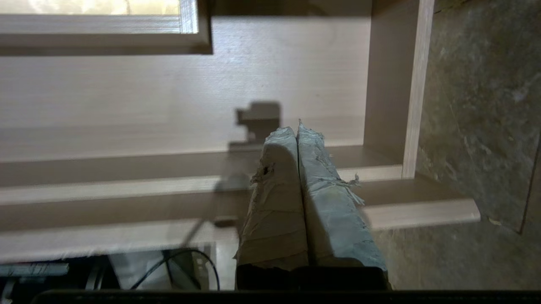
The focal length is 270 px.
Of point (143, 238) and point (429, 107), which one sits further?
point (429, 107)

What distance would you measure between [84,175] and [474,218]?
0.464 m

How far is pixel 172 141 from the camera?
40.9cm

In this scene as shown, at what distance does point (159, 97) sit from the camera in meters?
0.391

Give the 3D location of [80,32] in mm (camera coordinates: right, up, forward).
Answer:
(-188, 117, 262)

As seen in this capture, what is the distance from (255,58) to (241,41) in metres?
0.031

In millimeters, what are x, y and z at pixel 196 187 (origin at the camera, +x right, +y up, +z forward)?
(-93, -44, 335)

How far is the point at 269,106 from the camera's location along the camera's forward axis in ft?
1.362

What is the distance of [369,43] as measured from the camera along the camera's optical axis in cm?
40.6

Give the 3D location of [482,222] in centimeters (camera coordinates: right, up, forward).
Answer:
(29.5, -9.9, 37.3)

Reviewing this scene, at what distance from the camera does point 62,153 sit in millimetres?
391

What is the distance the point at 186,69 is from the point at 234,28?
9.0cm

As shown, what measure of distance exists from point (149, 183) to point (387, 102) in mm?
328

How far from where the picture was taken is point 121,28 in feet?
0.872

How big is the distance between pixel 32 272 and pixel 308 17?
0.628m

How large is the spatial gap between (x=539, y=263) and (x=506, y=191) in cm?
8.4

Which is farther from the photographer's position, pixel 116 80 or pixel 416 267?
pixel 416 267

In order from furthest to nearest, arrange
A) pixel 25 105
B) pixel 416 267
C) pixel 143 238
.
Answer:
pixel 416 267, pixel 25 105, pixel 143 238

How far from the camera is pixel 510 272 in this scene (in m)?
0.333

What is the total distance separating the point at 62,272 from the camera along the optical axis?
0.471 metres

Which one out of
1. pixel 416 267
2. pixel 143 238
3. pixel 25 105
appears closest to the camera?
pixel 143 238

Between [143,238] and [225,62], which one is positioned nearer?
[143,238]

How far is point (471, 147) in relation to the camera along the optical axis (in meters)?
0.384
